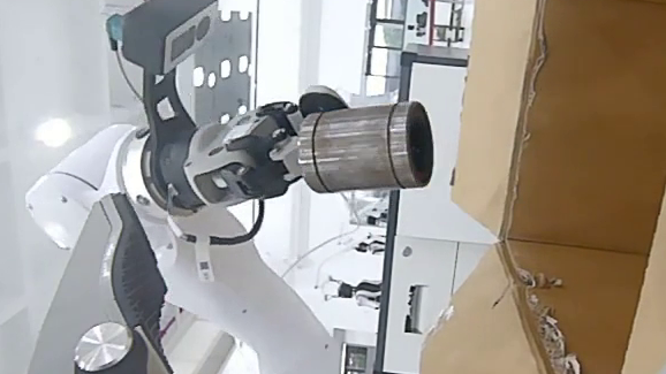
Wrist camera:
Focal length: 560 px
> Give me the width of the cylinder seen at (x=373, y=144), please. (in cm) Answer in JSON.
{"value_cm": 5.1}
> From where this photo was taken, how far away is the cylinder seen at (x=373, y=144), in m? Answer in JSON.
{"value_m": 0.340}
